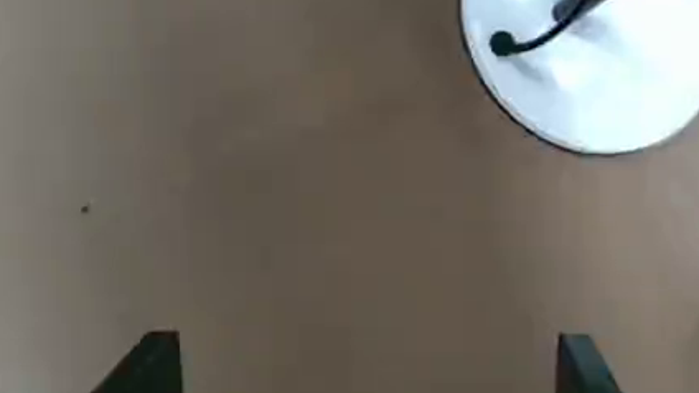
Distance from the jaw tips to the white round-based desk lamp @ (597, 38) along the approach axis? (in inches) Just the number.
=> 6.7
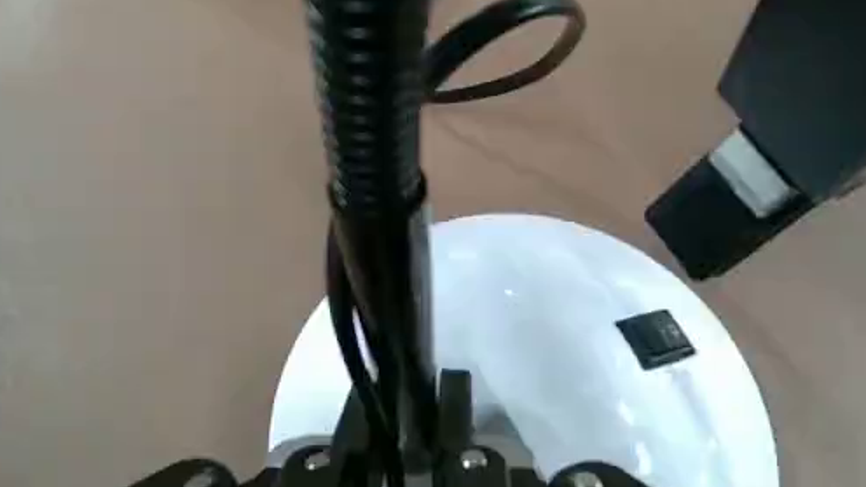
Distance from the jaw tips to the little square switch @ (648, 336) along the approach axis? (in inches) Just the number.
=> 1.8
